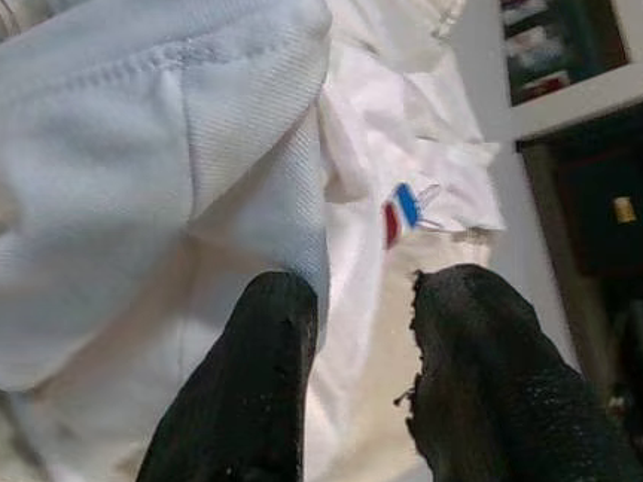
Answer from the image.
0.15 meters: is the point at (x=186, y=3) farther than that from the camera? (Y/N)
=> N.
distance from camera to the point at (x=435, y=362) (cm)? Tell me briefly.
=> The distance between the lens and the point at (x=435, y=362) is 8.6 centimeters.
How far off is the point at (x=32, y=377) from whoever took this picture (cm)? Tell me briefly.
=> The point at (x=32, y=377) lies at roughly 16.2 centimeters from the camera.
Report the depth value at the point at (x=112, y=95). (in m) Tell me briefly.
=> The distance from the camera to the point at (x=112, y=95) is 0.105 meters.
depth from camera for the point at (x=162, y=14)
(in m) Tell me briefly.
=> The point at (x=162, y=14) appears at a camera distance of 0.101 meters.
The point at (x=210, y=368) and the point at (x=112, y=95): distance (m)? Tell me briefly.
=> Going straight from the point at (x=210, y=368) to the point at (x=112, y=95) covers 0.057 meters.
